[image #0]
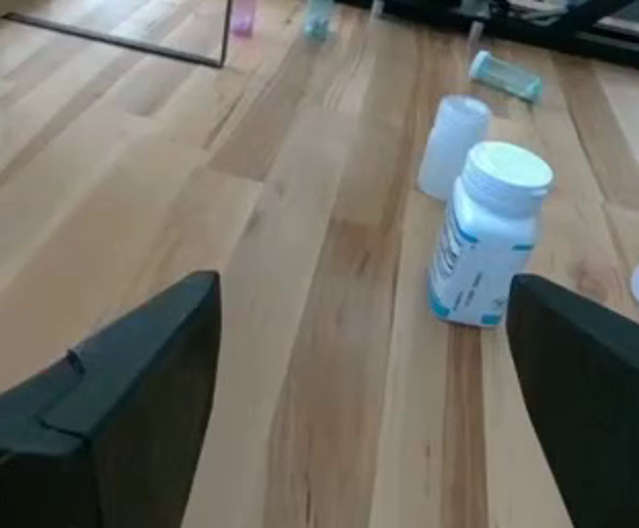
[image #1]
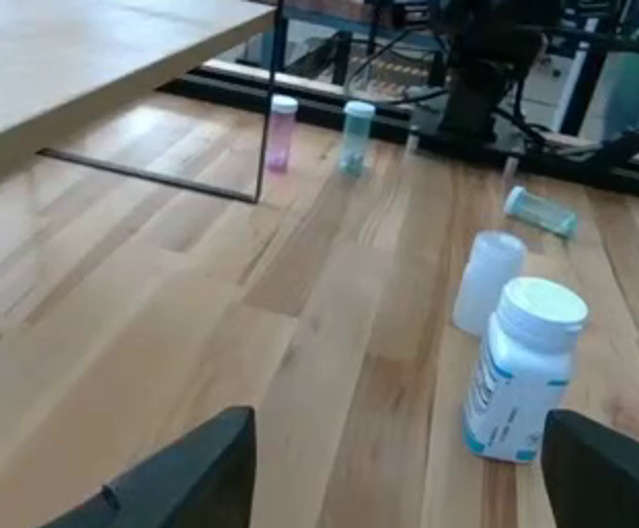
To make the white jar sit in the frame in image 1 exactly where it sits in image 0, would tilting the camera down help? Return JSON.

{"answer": "yes"}

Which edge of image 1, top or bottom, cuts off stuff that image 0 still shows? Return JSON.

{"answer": "bottom"}

